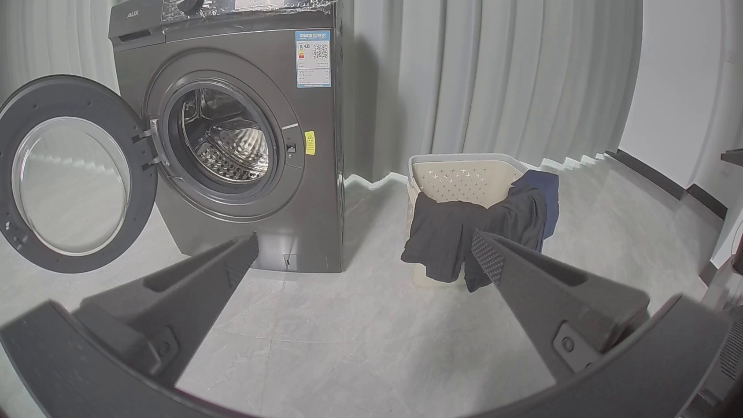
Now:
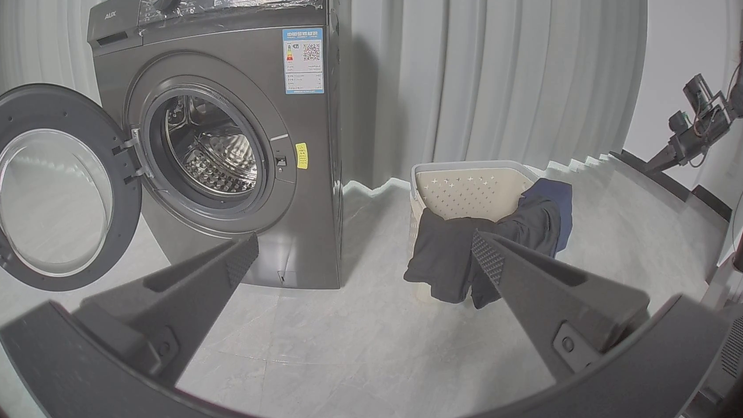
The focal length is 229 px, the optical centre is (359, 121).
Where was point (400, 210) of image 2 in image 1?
[398, 202]
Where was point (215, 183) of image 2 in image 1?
[225, 173]
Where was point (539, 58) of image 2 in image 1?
[532, 58]
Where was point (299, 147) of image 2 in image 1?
[308, 134]
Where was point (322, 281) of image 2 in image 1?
[324, 265]
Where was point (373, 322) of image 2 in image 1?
[373, 304]
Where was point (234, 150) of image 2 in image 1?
[242, 144]
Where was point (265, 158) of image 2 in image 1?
[277, 145]
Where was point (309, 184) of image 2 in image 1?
[315, 170]
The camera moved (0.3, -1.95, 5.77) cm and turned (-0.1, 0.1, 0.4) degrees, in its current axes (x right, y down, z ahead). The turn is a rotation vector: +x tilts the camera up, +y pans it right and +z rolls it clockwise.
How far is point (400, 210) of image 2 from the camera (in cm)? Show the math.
In image 1: (398, 202)
Lens distortion: small
Corrected for the turn = (398, 202) rotated by (0.1, -0.1, -0.4) degrees = (398, 201)
Shift in y = 201 - 210 = -9 px, too small to triangulate
Estimated depth ~ 96.9 cm
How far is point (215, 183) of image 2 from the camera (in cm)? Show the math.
In image 1: (225, 173)
Lens distortion: too large to triangulate
Estimated depth ~ 57.5 cm
